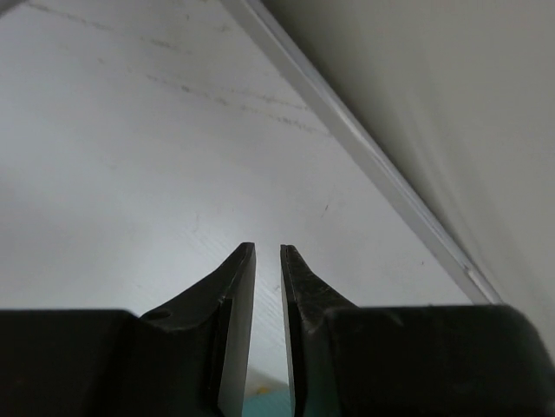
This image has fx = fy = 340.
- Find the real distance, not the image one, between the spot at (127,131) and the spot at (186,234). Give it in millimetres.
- roughly 100 mm
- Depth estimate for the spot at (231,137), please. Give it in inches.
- Close to 12.6 in.
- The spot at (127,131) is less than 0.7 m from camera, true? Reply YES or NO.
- YES
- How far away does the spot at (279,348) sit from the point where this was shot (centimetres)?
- I'd say 33.2 cm.
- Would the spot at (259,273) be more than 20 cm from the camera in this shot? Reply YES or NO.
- YES
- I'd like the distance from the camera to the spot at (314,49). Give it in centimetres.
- I'd estimate 39.0 cm.
